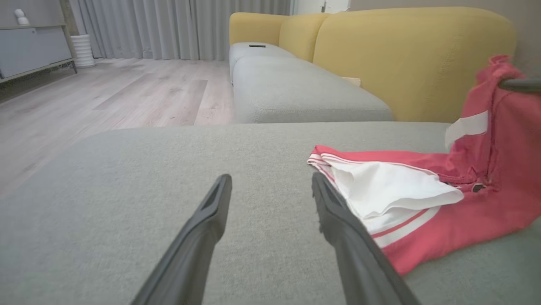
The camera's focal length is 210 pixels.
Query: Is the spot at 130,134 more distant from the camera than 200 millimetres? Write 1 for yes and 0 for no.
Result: 1
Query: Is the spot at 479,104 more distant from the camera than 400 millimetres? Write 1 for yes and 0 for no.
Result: 0
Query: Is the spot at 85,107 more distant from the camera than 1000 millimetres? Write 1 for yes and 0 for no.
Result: 1
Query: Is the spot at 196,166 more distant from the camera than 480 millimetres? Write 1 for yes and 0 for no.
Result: 0
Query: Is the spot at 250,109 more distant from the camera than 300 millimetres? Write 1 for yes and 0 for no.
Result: 1
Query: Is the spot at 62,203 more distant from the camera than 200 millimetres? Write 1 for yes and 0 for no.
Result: 1
